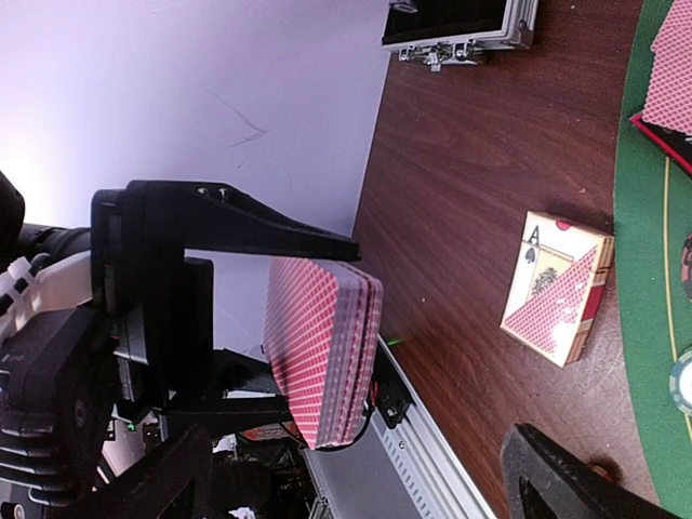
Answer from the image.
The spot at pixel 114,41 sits 0.350 m from the camera.
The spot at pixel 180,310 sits 0.157 m from the camera.
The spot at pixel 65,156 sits 0.397 m from the camera.
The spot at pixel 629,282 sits 0.179 m from the camera.
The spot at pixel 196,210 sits 0.117 m from the camera.
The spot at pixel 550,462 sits 0.070 m from the camera.
